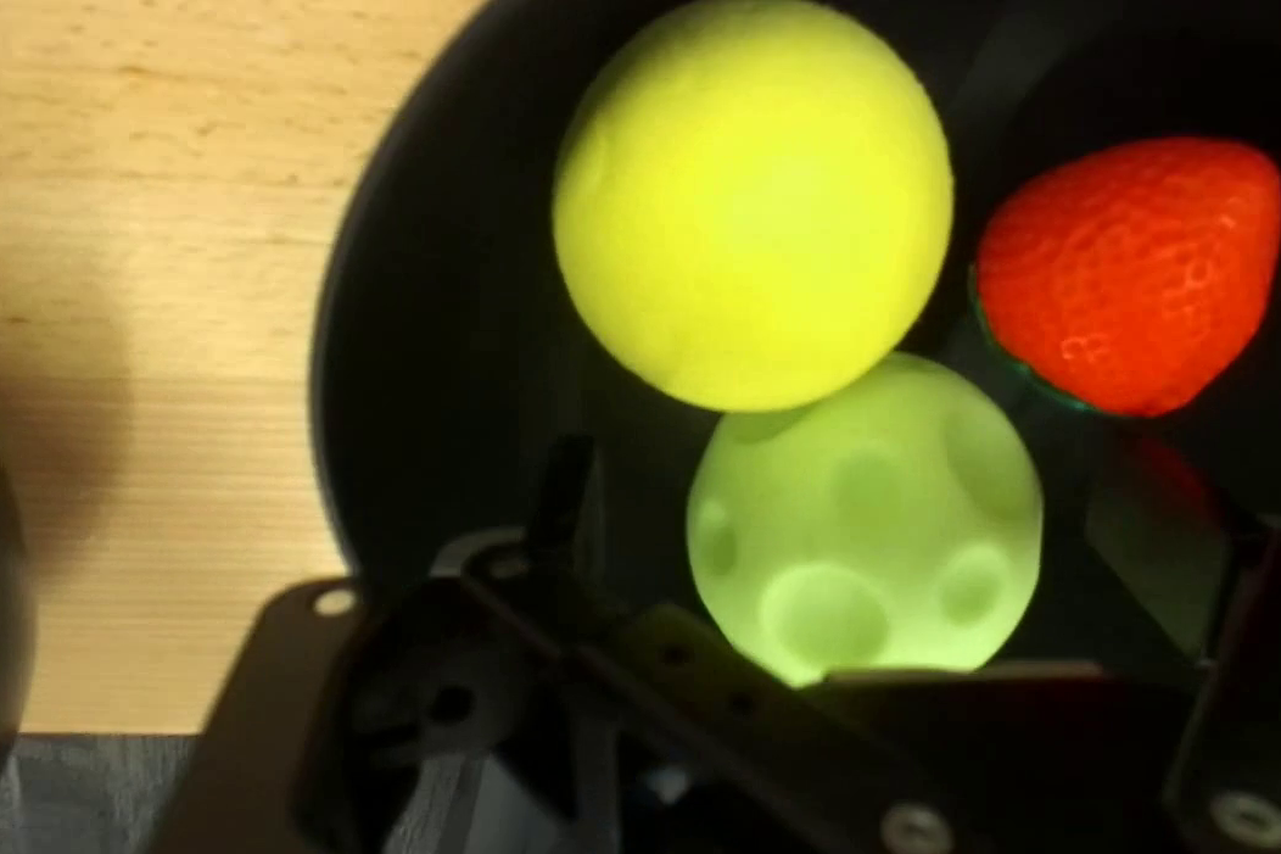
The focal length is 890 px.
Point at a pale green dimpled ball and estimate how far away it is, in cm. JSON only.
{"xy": [873, 475], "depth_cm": 14.2}
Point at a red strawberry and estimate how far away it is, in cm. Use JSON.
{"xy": [1133, 275], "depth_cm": 13.4}
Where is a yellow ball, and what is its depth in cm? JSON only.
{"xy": [750, 208], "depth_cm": 11.5}
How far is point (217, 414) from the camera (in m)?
0.204
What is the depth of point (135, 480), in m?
0.216
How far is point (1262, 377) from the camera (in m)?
0.175
